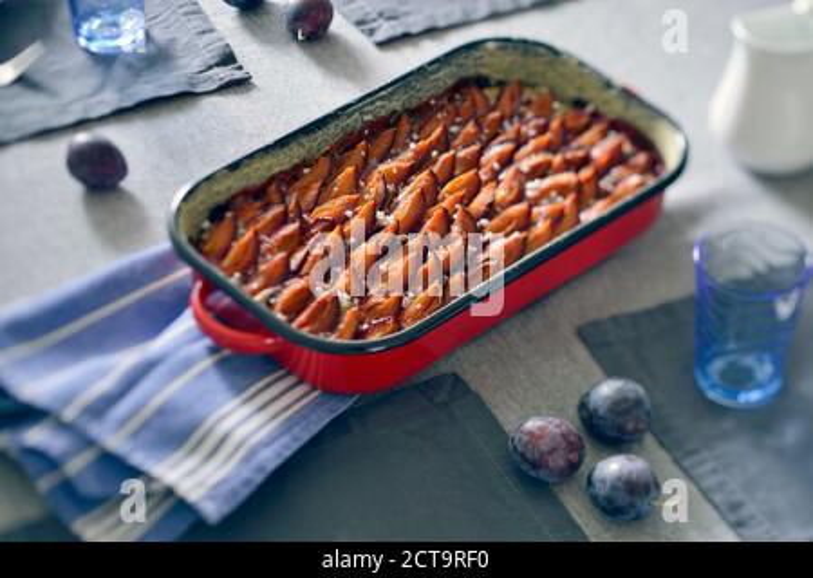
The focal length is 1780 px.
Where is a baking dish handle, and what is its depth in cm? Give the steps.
Location: (230, 333)
Opposite edges: (190, 298), (268, 354)
Apparent size = sqrt((268 - 190)^2 + (354 - 298)^2) = 96 px
Physical size ≈ 5.9 cm
Depth = focal length * physical size / apparent size = 1780 * 5.9 / 96 = 109.4 cm
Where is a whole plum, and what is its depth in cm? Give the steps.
Location: (548, 448)
Opposite edges: (512, 436), (582, 461)
Apparent size = sqrt((582 - 512)^2 + (461 - 436)^2) = 74 px
Physical size ≈ 4.7 cm
Depth = focal length * physical size / apparent size = 1780 * 4.7 / 74 = 113.1 cm
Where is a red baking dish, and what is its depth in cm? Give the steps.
Location: (459, 313)
Opposite edges: (199, 324), (662, 114)
Apparent size = sqrt((662 - 199)^2 + (324 - 114)^2) = 508 px
Physical size ≈ 33.4 cm
Depth = focal length * physical size / apparent size = 1780 * 33.4 / 508 = 117.0 cm
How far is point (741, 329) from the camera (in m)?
1.198
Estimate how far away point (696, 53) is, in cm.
149.0
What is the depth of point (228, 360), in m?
1.135
